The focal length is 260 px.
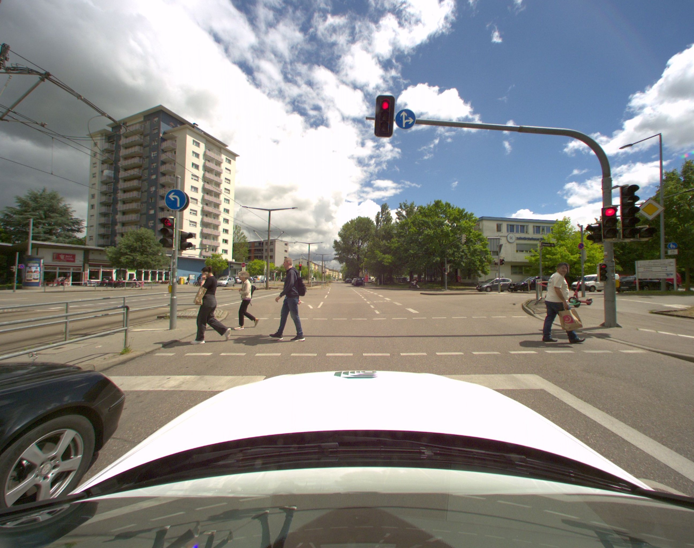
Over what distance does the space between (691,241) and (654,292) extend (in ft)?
14.8

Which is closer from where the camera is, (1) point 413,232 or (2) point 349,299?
(2) point 349,299

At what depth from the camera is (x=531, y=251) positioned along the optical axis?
1599 inches

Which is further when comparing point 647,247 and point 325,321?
point 647,247

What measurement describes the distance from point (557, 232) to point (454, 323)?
4337 centimetres

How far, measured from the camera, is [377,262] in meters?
44.8

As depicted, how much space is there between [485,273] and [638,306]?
23.0 m

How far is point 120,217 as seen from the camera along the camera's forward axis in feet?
210

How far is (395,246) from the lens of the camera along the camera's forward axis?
4345 cm

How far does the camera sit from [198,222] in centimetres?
6299

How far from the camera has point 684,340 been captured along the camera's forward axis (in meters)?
5.41

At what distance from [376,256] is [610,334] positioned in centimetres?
4274

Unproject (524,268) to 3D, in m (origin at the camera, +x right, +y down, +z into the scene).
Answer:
(27.75, -0.67, 41.74)

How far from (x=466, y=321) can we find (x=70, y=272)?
5777 centimetres

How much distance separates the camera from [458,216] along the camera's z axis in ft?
109

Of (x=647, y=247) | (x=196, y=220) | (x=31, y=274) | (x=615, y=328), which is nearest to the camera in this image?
(x=615, y=328)

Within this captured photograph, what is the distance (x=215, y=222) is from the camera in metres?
66.4

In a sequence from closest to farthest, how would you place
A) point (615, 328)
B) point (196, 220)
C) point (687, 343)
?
point (687, 343) → point (615, 328) → point (196, 220)

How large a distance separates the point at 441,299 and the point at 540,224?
35.5 metres

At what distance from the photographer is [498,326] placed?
24.2 ft

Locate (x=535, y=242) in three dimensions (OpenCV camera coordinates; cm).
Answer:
(2877, -471, 4066)

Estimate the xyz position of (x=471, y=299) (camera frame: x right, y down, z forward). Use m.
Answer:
(7.15, 1.59, 15.59)

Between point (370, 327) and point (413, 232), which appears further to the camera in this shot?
point (413, 232)
